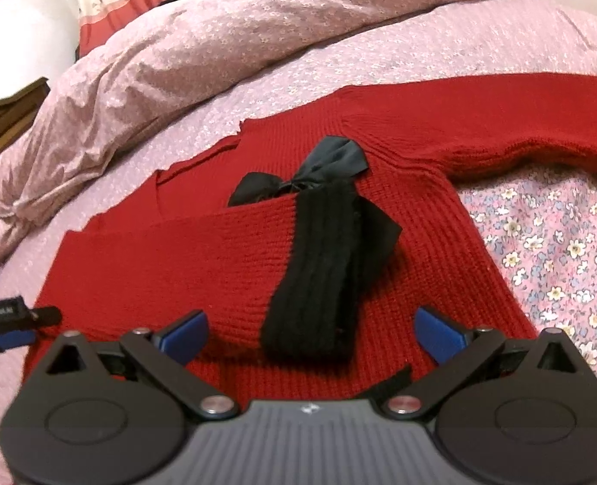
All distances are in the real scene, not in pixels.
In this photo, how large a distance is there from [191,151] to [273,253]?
298 mm

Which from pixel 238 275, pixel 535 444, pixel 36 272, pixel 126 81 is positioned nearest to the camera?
pixel 535 444

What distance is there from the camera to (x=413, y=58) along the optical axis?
13.25 inches

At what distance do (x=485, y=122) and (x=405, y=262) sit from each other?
12.9 centimetres

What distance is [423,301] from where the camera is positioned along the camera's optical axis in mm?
136

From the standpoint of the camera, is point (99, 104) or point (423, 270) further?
point (99, 104)

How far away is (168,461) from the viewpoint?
4.0 centimetres

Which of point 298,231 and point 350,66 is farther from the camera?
point 350,66

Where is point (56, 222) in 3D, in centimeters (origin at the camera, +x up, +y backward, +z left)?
(4.0, -55.0, 52.5)

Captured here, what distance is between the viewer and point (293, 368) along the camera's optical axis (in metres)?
0.146

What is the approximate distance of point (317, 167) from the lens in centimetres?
22.4

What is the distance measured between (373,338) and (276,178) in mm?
150

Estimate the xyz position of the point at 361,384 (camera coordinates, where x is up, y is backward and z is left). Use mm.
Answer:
(-62, -128, -27)

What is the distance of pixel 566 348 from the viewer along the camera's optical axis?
6.2 centimetres

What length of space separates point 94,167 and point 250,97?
381 mm

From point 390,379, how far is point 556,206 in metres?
0.134

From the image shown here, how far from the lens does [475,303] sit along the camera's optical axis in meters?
0.122

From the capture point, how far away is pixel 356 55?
1.322 ft

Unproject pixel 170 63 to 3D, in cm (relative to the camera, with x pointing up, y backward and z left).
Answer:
(32.5, -49.0, 23.8)

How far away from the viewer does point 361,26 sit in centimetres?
49.2

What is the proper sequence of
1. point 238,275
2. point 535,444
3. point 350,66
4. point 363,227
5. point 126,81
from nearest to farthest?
point 535,444 < point 363,227 < point 238,275 < point 350,66 < point 126,81

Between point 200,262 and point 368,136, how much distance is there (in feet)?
0.499
